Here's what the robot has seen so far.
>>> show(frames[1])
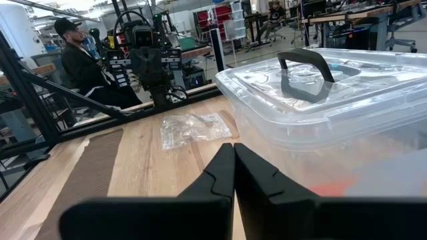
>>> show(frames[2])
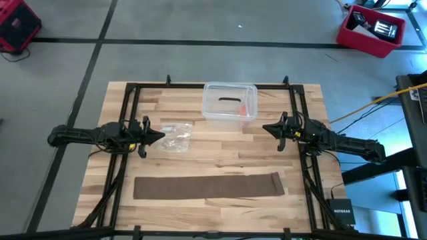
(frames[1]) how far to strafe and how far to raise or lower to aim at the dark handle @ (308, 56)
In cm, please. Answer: right 9.1 centimetres and up 3.8 centimetres
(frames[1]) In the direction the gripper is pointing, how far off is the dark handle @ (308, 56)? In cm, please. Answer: about 14.1 centimetres
